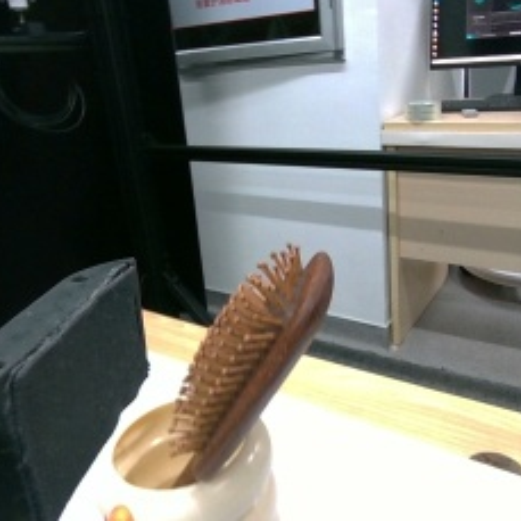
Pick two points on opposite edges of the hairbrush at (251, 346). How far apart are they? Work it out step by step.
Actual size: about 11.7 cm
Endpoints: (177, 454), (314, 255)
Apparent size = sqrt((314 - 177)^2 + (454 - 255)^2) = 242 px
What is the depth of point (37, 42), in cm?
129.2
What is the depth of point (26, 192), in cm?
138.8
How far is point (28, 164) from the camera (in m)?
1.380
